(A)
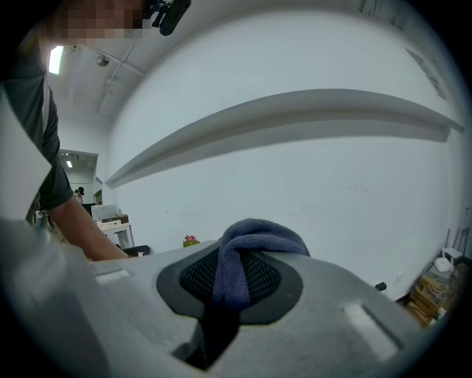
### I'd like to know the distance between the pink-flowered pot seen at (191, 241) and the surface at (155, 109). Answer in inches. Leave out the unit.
38.7

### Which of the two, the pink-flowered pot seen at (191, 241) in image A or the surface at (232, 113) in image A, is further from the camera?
pink-flowered pot seen at (191, 241) in image A

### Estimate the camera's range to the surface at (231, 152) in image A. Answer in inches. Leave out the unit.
22.9

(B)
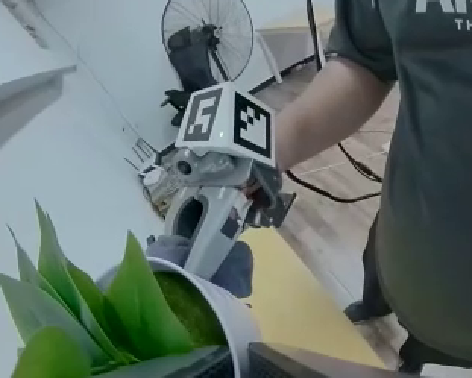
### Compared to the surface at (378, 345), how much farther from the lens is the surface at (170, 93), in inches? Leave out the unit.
60.6

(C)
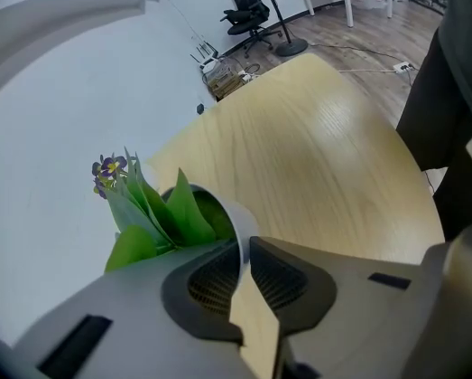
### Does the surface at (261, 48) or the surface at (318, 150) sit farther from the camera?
surface at (261, 48)

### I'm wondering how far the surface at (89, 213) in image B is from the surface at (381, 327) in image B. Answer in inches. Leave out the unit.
57.8

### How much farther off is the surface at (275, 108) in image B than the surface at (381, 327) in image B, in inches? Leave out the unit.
66.8

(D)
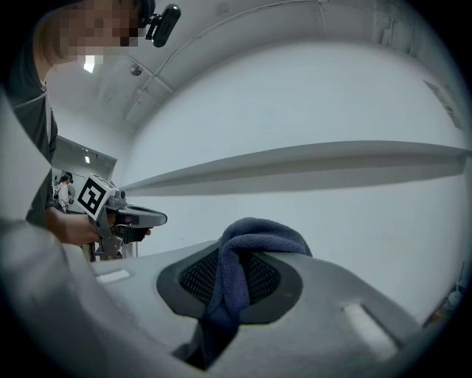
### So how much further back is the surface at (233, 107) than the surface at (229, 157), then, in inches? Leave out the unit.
3.2

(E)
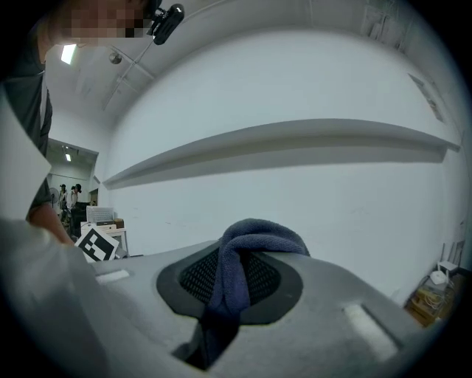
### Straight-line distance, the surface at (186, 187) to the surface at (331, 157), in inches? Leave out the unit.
34.2

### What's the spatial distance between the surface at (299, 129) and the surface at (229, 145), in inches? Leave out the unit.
14.6

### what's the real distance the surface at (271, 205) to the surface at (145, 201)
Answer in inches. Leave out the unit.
43.2

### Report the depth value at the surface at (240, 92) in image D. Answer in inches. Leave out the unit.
24.1

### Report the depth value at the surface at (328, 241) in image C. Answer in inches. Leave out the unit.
5.3

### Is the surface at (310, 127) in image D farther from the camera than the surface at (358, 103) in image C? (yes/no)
yes

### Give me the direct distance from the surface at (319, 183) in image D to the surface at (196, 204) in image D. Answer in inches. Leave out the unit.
29.4

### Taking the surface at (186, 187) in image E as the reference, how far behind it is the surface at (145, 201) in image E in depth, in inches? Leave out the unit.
6.9

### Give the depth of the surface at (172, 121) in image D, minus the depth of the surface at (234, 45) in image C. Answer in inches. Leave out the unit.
-20.7

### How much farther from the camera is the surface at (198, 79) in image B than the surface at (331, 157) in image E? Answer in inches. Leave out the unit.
72.6

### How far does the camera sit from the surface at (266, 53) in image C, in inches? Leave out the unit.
48.5

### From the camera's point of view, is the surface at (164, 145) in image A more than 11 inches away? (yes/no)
yes

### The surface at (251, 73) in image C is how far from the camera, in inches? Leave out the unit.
50.5

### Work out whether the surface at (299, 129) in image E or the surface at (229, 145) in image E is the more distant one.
surface at (229, 145) in image E

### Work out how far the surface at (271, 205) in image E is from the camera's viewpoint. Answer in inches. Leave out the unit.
20.7

